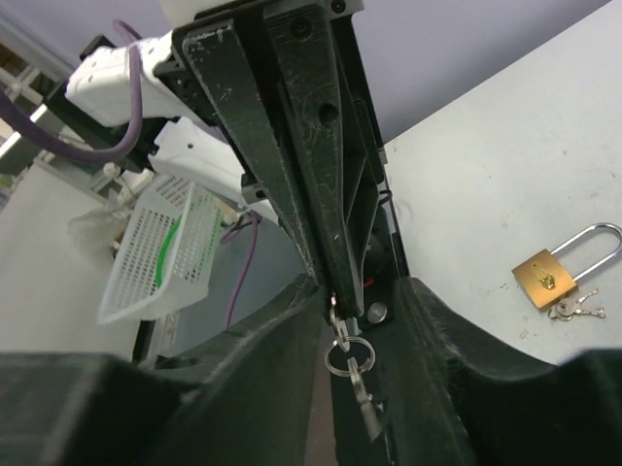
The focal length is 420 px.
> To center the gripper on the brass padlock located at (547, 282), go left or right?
Right, that's it.
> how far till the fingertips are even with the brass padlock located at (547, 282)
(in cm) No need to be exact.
Approximately 16 cm.
